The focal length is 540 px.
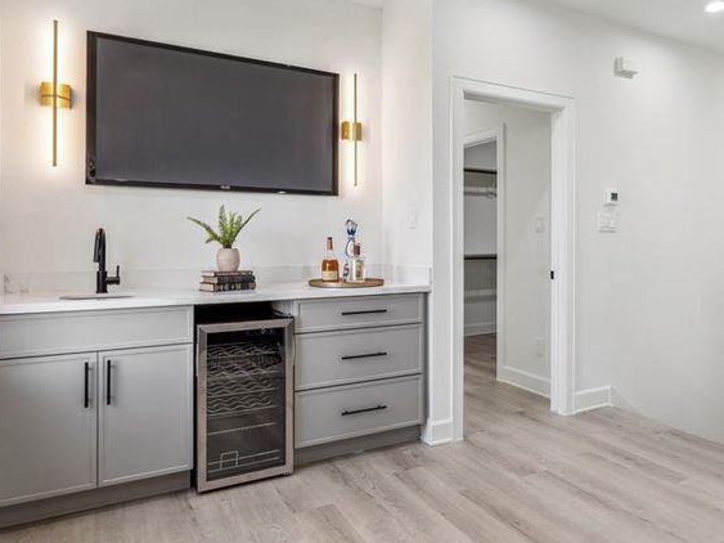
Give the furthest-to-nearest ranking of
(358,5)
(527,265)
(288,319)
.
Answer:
1. (527,265)
2. (358,5)
3. (288,319)

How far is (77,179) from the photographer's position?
2.93 metres

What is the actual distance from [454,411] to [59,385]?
200 cm

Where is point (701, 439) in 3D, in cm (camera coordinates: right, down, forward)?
(206, 102, 312)

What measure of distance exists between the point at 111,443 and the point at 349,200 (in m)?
1.89

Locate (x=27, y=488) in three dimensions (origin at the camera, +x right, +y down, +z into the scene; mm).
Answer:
(-1312, 857, 2345)

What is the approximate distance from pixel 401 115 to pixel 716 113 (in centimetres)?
289

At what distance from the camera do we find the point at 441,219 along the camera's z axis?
314 centimetres

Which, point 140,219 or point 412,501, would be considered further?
point 140,219

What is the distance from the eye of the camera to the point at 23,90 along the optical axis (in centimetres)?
281

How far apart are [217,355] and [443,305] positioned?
128 centimetres

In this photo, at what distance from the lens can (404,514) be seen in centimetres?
237

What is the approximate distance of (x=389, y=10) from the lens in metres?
3.52

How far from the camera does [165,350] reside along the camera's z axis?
257 centimetres

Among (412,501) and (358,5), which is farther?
(358,5)

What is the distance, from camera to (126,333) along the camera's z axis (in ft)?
8.17

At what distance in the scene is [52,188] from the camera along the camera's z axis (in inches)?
114

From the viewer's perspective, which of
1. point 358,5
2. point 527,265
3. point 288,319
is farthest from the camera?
point 527,265

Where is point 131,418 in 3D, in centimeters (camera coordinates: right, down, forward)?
(-99, 64, 251)

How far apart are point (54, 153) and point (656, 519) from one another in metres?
3.26

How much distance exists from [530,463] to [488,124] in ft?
9.96

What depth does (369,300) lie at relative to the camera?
302 cm
